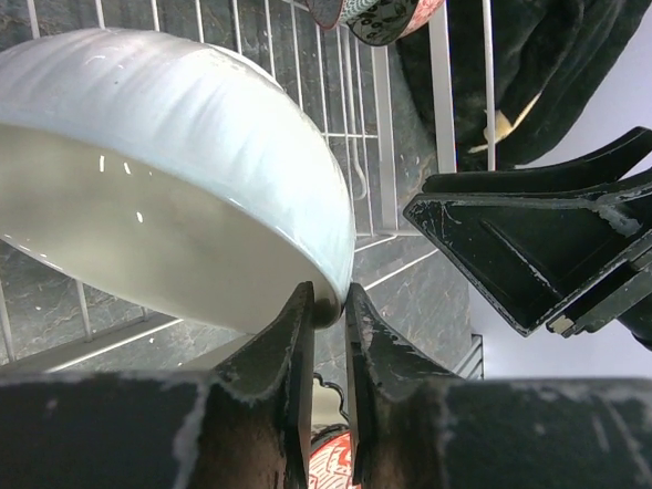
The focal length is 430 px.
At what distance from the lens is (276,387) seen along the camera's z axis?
0.217 feet

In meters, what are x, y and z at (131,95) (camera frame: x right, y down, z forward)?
(-0.042, -0.032, 0.092)

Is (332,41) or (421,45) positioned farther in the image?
(421,45)

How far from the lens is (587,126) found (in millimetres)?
617

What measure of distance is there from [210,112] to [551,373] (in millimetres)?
792

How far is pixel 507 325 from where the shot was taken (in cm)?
76.1

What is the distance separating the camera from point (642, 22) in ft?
1.822

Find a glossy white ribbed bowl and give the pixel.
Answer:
(164, 181)

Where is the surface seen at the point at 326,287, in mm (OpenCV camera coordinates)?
(0, 13, 132)

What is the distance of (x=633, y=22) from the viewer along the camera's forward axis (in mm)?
467

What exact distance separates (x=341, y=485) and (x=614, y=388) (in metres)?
0.241

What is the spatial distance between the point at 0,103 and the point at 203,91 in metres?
0.042

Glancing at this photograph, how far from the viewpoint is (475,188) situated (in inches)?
9.54

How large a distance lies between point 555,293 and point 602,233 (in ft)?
0.106

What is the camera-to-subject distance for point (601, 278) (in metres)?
0.174

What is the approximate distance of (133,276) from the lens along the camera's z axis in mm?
176

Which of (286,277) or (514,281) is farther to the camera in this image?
(514,281)

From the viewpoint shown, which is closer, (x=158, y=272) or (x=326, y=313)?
(x=326, y=313)
